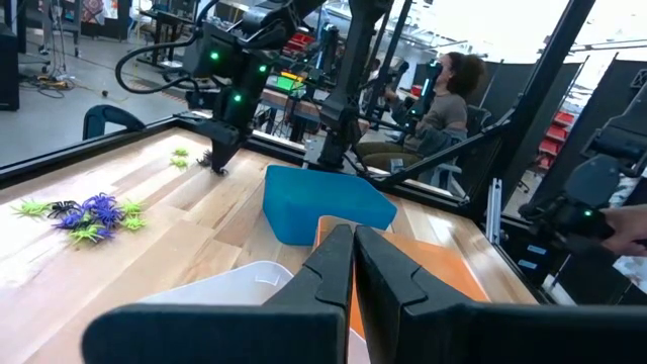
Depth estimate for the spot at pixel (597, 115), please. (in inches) 98.1
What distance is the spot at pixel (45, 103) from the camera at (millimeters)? 2976
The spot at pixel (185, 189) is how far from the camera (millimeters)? 501
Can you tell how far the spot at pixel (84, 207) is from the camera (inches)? 14.9
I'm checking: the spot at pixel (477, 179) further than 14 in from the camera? yes
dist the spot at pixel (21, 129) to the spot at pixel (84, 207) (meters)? 2.845
